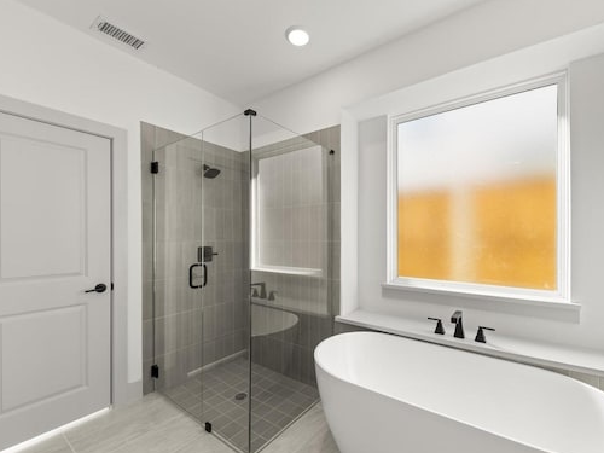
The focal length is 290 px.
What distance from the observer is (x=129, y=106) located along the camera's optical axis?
2369 millimetres

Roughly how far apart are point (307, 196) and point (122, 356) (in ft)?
6.15

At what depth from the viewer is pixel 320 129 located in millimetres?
2490

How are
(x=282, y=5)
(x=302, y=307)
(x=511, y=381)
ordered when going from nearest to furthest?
(x=511, y=381), (x=282, y=5), (x=302, y=307)

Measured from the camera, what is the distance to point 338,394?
4.57 ft

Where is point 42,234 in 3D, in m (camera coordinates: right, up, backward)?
(-1.65, -0.06, -1.95)

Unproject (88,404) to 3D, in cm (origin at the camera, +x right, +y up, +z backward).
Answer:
(-149, -126, -209)

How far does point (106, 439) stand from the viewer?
1868mm

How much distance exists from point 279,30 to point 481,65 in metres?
1.34

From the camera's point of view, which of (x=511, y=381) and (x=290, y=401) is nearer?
(x=511, y=381)

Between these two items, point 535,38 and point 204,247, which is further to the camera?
point 204,247

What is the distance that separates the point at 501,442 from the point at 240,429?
145cm

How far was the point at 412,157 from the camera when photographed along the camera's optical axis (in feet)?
7.51

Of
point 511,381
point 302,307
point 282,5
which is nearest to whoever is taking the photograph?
point 511,381

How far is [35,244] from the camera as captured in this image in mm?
1927

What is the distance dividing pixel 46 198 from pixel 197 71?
1.50 meters

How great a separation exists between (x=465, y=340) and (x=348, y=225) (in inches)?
46.8

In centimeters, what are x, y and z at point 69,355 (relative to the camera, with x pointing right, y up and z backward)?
(-157, -89, -204)

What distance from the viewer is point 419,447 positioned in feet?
3.76

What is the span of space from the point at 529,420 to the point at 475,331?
21.6 inches

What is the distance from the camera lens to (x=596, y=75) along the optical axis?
1.53 meters

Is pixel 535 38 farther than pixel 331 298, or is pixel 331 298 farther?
pixel 331 298

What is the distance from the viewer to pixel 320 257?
2.32m
